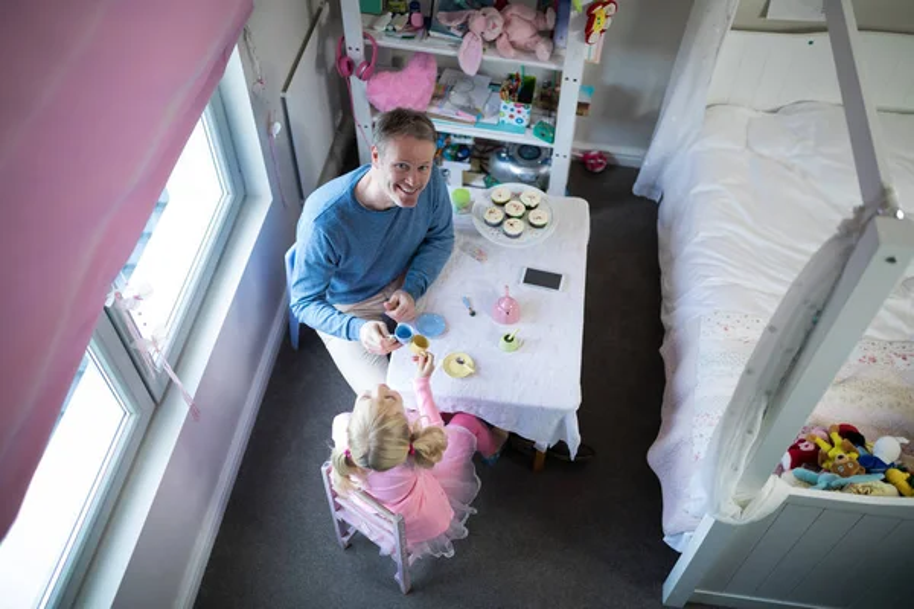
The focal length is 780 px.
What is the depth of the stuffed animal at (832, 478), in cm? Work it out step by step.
Edges: (791, 472), (883, 479)
True size ≈ 23.8 cm
Size in the image = √((883 − 791)² + (479 − 472)²) = 92 px
Distance = focal length × true size / size in the image = 780 × 23.8 / 92 = 201.8 cm
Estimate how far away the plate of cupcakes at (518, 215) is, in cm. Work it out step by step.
Edges: (472, 220), (555, 220)
True size ≈ 26.6 cm
Size in the image = 555 − 472 = 83 px
Distance = focal length × true size / size in the image = 780 × 26.6 / 83 = 250.0 cm
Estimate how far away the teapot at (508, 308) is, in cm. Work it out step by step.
Edges: (506, 286), (506, 324)
True size ≈ 10.9 cm
Size in the image = 324 − 286 = 38 px
Distance = focal length × true size / size in the image = 780 × 10.9 / 38 = 223.7 cm
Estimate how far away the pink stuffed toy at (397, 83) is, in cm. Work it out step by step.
Edges: (366, 82), (436, 82)
True size ≈ 26.6 cm
Size in the image = 436 − 366 = 70 px
Distance = focal length × true size / size in the image = 780 × 26.6 / 70 = 296.4 cm
